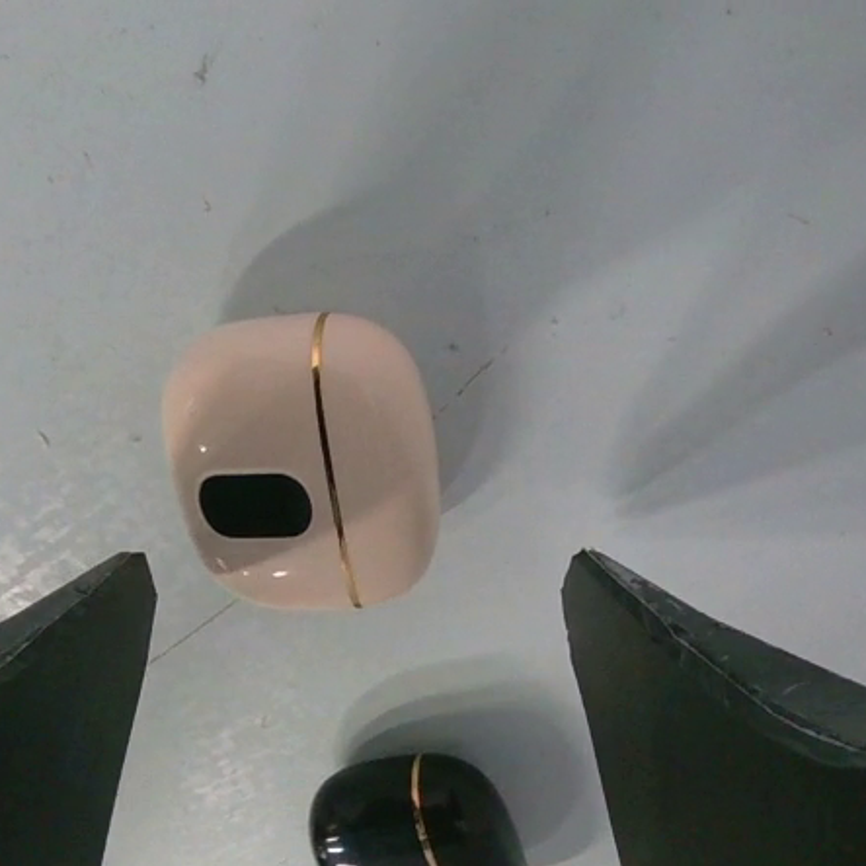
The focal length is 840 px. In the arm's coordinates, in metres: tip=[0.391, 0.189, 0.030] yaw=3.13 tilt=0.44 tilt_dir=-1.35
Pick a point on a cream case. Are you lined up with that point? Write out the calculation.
Cream case: at (307, 459)
Where the gripper would land: (357, 568)
Gap right in the image ≈ -0.007 m
Gap up in the image ≈ 0.025 m
Image right, in the arm's axes = (cos(yaw), sin(yaw)) = (cos(3.13), sin(3.13)) = (-1.000, 0.012)
Image up, in the arm's axes = (-sin(yaw), cos(yaw)) = (-0.012, -1.000)
Move = gap right * image right + gap up * image up = -0.007 * (-1.000, 0.012) + 0.025 * (-0.012, -1.000) = (0.007, -0.025) m
Goal = tip + move = (0.391, 0.189) + (0.007, -0.025) = (0.398, 0.164) m
Distance to move = sqrt(0.007^2 + (-0.025)^2) = 0.026 m
Lined up (within 0.02 m)? 0.026 >= 0.02, so no
